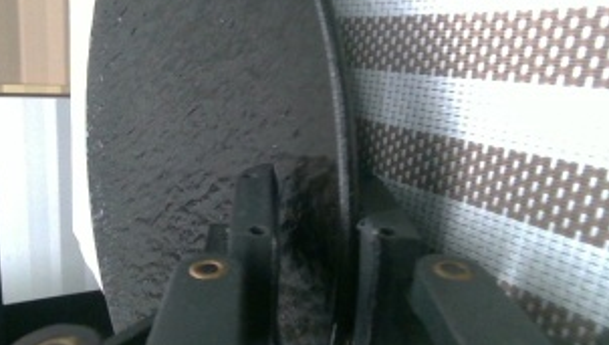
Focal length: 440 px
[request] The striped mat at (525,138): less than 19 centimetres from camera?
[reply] yes
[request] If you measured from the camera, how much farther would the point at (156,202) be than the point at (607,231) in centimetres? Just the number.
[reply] 11.5
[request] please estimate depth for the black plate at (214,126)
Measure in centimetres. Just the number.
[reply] 13.7
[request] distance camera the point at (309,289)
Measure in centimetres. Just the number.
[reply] 8.5
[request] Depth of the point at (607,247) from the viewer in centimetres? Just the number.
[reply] 6.9
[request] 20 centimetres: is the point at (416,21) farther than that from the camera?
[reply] no
